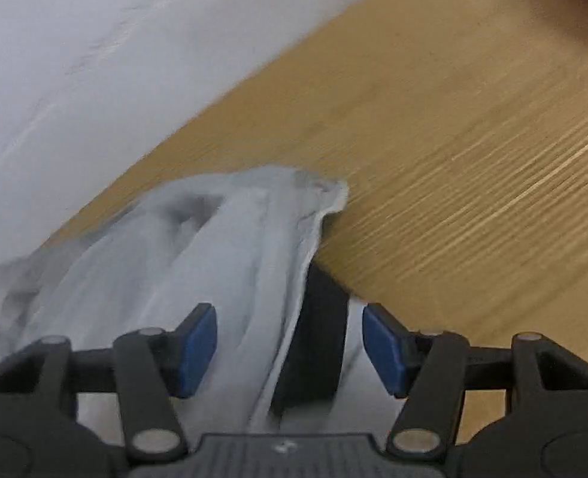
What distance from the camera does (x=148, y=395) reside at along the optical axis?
73mm

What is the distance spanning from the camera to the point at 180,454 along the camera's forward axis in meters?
0.06

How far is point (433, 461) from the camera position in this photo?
5.7 centimetres

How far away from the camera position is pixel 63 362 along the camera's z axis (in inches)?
3.21

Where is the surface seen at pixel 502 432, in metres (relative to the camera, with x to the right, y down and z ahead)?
(0.032, 0.030, 0.058)

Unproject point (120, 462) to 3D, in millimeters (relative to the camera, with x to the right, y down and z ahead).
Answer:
(-25, 32, 55)

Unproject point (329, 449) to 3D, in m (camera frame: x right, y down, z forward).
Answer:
(0.005, 0.030, 0.059)

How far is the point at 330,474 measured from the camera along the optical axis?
0.05 m

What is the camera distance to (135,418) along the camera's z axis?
65mm

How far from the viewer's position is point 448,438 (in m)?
0.06

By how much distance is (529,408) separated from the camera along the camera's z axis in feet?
0.21

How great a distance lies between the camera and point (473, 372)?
0.09 metres
